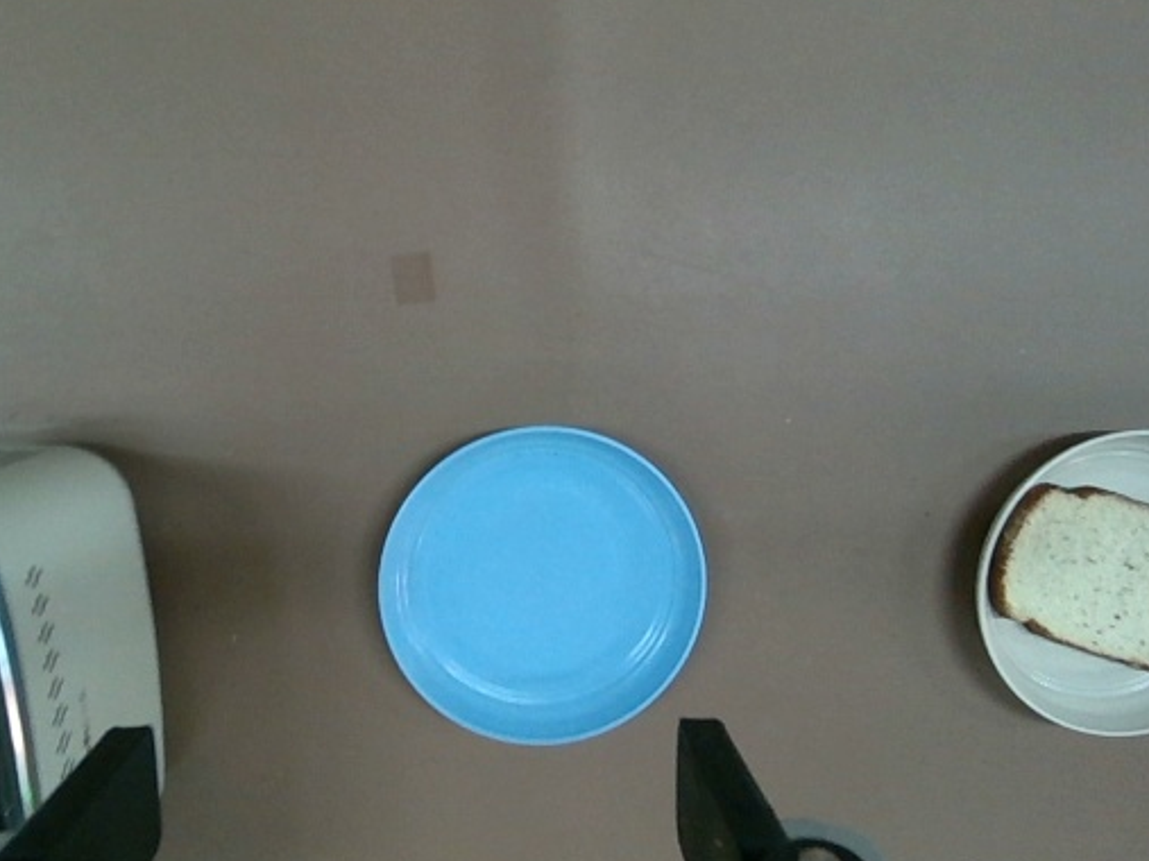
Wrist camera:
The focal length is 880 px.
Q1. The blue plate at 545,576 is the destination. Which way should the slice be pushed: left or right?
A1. left

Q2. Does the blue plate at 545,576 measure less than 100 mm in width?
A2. no

